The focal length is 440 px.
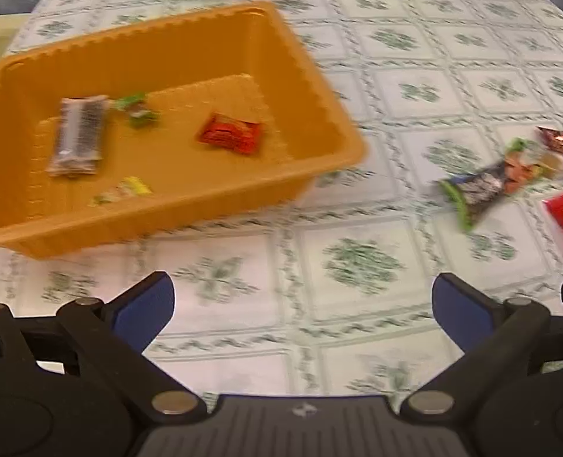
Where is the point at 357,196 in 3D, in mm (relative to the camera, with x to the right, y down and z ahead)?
(57, -24, 326)

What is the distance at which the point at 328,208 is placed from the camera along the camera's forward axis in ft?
1.048

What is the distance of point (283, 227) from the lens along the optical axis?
30.9 centimetres

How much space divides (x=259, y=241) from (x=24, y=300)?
17.4cm

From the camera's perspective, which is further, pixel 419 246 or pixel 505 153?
pixel 505 153

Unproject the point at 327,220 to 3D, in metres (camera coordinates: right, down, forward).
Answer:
(0.033, -0.006, 0.313)

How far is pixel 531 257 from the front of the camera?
11.53 inches

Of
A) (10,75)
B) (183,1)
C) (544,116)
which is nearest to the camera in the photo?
(10,75)

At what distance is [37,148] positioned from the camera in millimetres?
345

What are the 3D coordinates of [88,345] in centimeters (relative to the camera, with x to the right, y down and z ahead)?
(-3.8, 2.4, 7.8)

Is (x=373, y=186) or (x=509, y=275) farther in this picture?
(x=373, y=186)

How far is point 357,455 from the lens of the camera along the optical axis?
0.053 m

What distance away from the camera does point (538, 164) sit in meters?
0.330

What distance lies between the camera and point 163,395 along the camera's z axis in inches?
2.62

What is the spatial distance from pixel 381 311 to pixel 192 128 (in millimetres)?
215

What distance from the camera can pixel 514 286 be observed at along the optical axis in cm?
27.9

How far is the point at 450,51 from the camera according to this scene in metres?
0.432

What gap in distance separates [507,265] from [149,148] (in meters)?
0.296

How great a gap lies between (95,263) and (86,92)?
17.4 cm

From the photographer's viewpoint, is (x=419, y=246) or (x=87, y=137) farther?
(x=87, y=137)

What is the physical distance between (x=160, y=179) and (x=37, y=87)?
0.524 feet

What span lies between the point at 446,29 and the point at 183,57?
0.314 metres

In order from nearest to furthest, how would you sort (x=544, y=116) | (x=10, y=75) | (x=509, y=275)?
(x=509, y=275)
(x=10, y=75)
(x=544, y=116)
